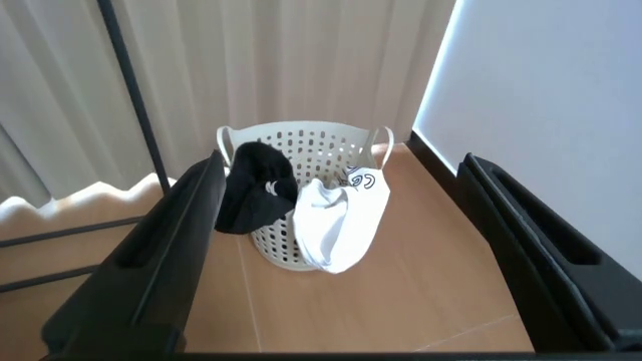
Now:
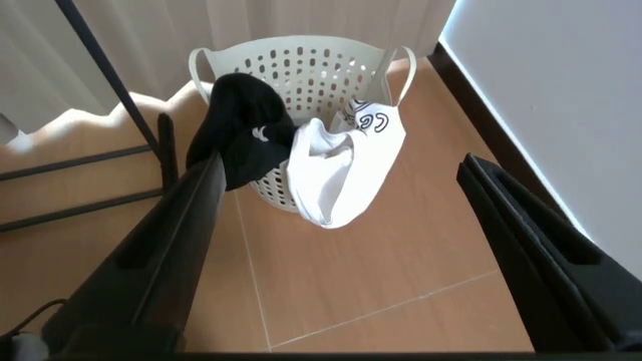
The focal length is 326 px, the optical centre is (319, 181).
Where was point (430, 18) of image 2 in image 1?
[405, 111]
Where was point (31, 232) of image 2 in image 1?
[46, 290]
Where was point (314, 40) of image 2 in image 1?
[312, 124]
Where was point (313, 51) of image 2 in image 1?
[311, 133]
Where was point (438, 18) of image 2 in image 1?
[410, 112]
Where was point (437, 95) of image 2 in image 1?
[417, 173]
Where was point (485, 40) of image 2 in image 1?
[450, 127]
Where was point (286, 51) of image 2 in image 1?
[290, 133]
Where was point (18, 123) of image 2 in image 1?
[52, 192]
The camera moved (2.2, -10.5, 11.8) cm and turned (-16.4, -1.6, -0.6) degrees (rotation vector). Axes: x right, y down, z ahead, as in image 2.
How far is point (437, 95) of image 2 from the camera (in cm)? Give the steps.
Match in image 1: (417, 173)
Lens distortion: small
Without the rotation = (417, 173) rotated by (16.4, 1.6, 0.6) degrees = (433, 77)
Parallax in y = 77 - 95 = -18 px
Pixels from centre = 77 - 181 = -104 px
Depth = (focal length × move down - pixels from centre × move ahead) / parallax = (326 × (-10.5) - (-104) × 11.8) / (-18) = (-3423 - (-1227.2)) / (-18) = -2195.8 / (-18) = 122.0 cm
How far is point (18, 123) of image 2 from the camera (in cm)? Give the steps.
Match in image 1: (52, 192)
Lens distortion: too large to triangulate
Depth ≈ 92.4 cm
